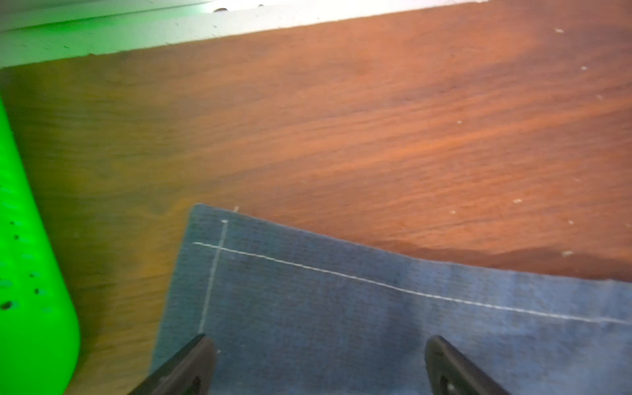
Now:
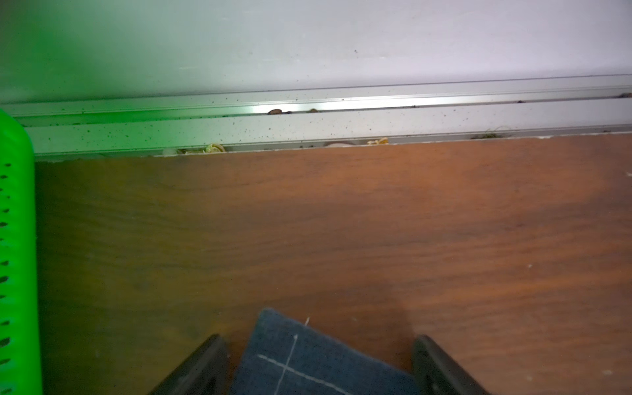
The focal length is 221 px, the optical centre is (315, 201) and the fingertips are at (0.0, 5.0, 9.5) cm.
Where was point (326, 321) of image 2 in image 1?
[278, 186]
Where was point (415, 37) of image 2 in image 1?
out of view
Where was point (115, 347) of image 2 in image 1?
[91, 227]
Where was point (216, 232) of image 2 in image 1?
[168, 120]
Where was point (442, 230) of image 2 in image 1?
[381, 100]
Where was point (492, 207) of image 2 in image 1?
[429, 73]
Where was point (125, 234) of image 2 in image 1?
[83, 130]
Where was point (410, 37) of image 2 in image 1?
out of view
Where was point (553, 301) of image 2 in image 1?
[478, 149]
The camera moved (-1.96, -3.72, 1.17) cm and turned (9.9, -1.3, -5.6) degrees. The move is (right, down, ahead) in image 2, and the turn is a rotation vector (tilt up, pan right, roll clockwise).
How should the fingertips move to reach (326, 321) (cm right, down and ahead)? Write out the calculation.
In image 1: (278, 186)
Lens distortion: small, but non-square pixels can throw off triangulation
Estimated depth ~ 9.2 cm
Right of the camera ~ 0.5 cm
Down from the camera ~ 4.7 cm
Offset = (right, down, depth) - fingertips = (0.5, 4.7, 9.2) - (0.0, 5.0, 9.5) = (0.5, -0.3, -0.3) cm
Between the fingers? yes
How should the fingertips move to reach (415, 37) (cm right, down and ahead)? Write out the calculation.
In image 1: out of view, so can't triangulate
Estimated depth ~ 12.0 cm
Right of the camera ~ 5.4 cm
Down from the camera ~ -8.3 cm
Offset = (right, down, depth) - fingertips = (5.4, -8.3, 12.0) - (0.0, 5.0, 9.5) = (5.4, -13.3, 2.5) cm
Between the fingers? no
